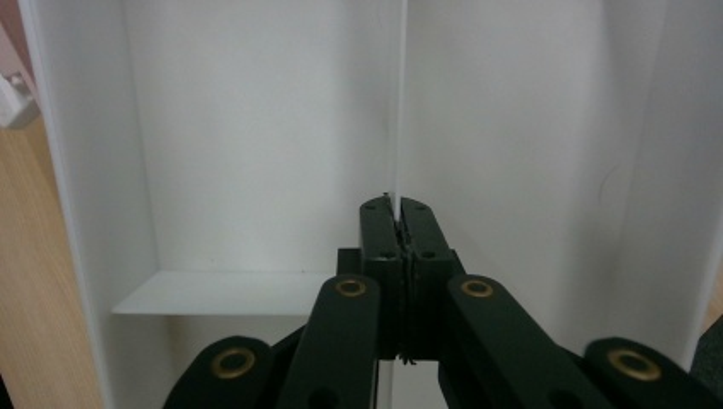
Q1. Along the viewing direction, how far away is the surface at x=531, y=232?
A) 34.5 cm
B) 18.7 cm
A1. B)

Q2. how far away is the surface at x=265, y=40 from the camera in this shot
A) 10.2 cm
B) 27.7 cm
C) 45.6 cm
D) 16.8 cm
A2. D)

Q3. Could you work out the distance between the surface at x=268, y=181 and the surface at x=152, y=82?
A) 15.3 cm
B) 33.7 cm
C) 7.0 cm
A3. C)

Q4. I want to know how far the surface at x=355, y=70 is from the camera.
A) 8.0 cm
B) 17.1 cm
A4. B)

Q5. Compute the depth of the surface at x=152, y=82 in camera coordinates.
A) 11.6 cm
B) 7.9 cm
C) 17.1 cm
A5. C)

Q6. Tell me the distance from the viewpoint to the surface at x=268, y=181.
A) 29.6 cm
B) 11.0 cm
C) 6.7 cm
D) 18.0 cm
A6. D)

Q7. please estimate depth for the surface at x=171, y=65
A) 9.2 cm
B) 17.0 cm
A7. B)

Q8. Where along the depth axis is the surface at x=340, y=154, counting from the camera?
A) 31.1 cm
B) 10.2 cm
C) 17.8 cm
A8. C)

